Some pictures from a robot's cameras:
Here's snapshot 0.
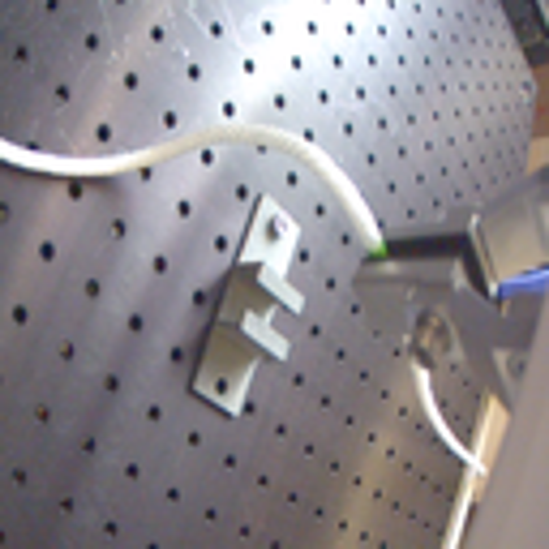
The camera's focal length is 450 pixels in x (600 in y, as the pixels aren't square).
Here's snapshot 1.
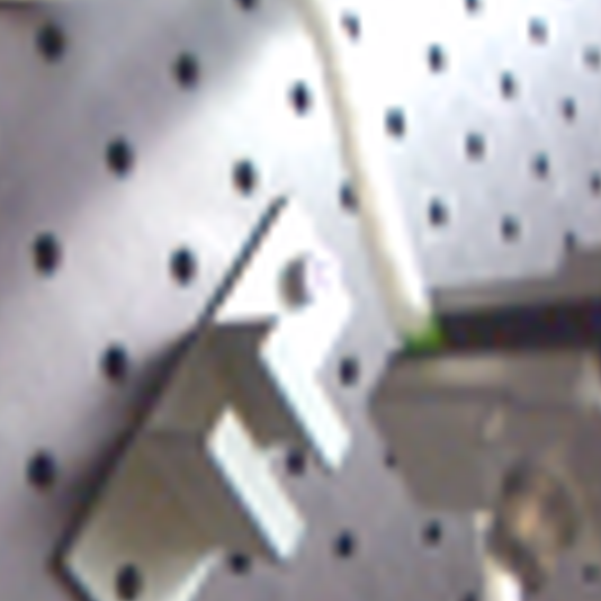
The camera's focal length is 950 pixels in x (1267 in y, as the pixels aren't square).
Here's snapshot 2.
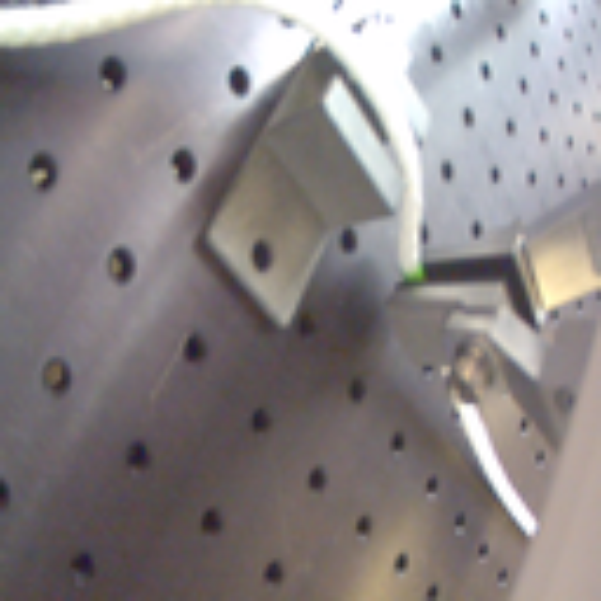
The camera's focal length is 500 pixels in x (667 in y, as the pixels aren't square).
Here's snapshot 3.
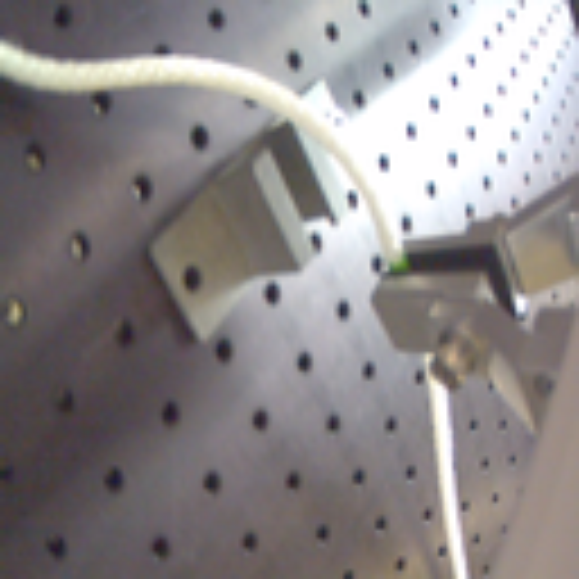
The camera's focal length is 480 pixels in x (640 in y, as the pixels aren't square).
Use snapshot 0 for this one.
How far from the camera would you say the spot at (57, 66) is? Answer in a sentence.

Relative to the camera, the spot at (57, 66) sits at a depth of 7.1in.

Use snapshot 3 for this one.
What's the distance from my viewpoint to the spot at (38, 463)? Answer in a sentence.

From the lens, the spot at (38, 463) is about 4.8in away.

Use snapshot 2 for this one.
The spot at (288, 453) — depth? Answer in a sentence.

In camera coordinates, the spot at (288, 453) has a depth of 5.4in.

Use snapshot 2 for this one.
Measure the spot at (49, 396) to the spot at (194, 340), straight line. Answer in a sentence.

Between the spot at (49, 396) and the spot at (194, 340), the distance is 1.6in.

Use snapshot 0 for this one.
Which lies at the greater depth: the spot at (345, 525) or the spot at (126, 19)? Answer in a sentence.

Of the spot at (345, 525) and the spot at (126, 19), the more remote from the camera is the spot at (345, 525).

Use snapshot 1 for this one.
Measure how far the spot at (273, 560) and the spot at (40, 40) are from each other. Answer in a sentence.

A straight line from the spot at (273, 560) to the spot at (40, 40) would be 3.9in long.

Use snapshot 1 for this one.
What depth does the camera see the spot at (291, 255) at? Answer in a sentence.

From the look of it, the spot at (291, 255) is 9.0in from the camera.

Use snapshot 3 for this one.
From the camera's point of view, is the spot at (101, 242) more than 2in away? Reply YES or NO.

YES.

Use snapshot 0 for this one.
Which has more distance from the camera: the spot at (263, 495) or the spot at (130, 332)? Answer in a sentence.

Of the spot at (130, 332) and the spot at (263, 495), the one sitting further away is the spot at (263, 495).

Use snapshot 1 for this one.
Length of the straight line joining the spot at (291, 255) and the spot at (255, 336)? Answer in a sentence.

The Euclidean distance from the spot at (291, 255) to the spot at (255, 336) measures 1.4in.

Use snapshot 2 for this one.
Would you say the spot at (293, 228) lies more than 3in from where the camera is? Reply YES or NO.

YES.

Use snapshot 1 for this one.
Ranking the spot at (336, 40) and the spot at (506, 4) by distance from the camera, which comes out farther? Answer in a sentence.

Of the spot at (336, 40) and the spot at (506, 4), the more remote from the camera is the spot at (506, 4).

